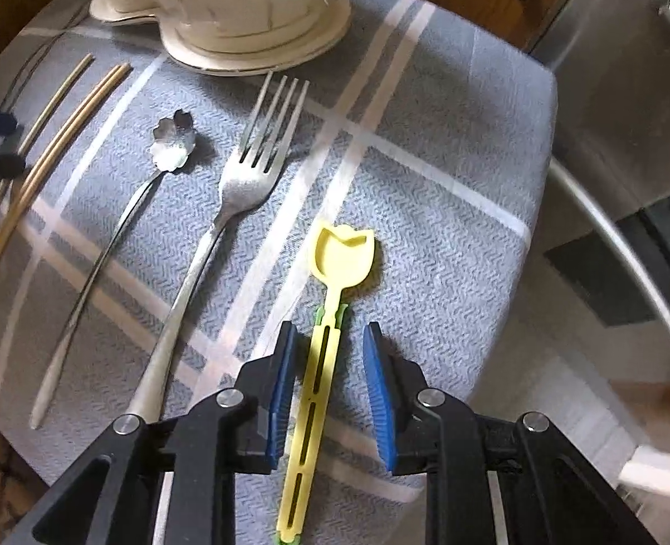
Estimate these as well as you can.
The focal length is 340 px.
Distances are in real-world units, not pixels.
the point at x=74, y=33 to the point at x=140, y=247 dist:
19.6 cm
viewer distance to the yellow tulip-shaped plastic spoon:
12.9 cm
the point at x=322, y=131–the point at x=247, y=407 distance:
12.1 cm
